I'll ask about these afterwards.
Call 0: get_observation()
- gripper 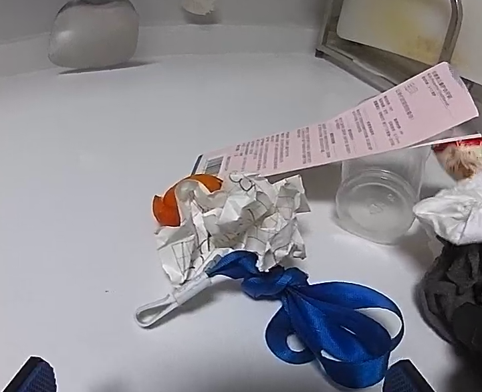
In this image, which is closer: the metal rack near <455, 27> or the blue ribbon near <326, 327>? The blue ribbon.
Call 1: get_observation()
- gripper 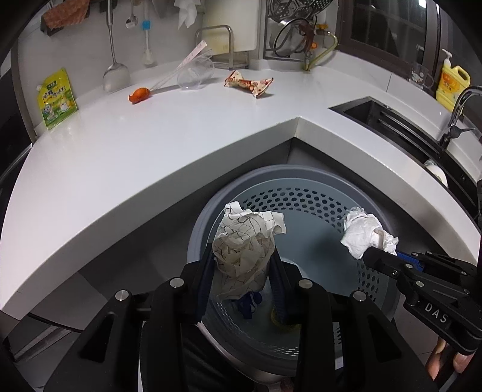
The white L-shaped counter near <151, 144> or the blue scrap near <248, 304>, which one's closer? The white L-shaped counter.
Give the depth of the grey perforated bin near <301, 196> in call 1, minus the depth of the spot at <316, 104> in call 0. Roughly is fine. -5 in.
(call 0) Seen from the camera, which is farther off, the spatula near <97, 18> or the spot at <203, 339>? The spatula near <97, 18>.
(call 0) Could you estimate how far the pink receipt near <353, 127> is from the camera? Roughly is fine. ~10 in.
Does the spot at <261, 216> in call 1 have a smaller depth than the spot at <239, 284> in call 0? Yes.
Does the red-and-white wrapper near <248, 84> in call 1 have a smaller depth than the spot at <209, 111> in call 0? Yes.
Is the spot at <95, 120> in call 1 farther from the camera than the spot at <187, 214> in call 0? Yes.
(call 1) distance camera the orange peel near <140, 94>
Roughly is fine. ~11 in.
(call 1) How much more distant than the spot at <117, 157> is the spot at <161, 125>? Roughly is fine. ~2 in.
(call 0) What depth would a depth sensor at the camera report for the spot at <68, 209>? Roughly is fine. ~9 in.
